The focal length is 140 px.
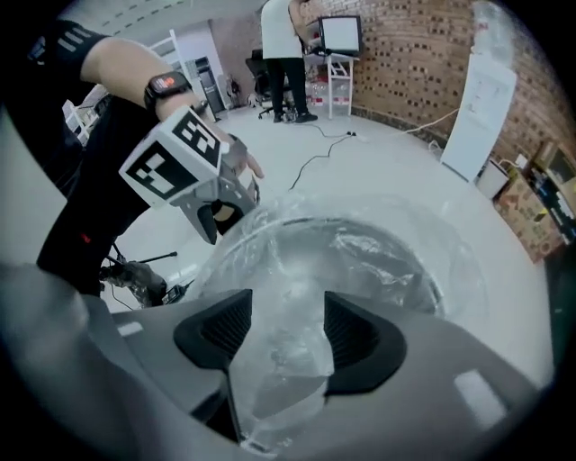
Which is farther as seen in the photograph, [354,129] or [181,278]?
[354,129]

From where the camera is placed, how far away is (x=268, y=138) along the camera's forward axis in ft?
3.708

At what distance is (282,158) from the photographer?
83.8 cm

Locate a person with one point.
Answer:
(283, 64)

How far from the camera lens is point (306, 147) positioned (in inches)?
35.21

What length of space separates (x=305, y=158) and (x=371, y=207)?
51.7cm

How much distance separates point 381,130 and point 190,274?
182.7cm

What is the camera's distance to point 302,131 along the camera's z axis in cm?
113.0

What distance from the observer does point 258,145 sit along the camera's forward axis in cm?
105.9

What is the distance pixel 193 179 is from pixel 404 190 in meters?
0.786

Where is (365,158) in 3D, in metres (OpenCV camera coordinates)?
(0.478, -0.424, 0.725)

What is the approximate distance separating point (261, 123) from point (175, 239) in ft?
5.769

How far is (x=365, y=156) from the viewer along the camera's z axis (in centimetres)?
73.7

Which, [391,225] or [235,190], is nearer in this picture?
[235,190]

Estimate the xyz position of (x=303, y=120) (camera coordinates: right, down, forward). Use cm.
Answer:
(17.4, -123.2, 133.6)

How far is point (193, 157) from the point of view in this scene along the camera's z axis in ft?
0.318

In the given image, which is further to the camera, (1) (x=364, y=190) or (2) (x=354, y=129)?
(2) (x=354, y=129)

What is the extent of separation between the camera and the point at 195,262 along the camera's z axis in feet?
1.618
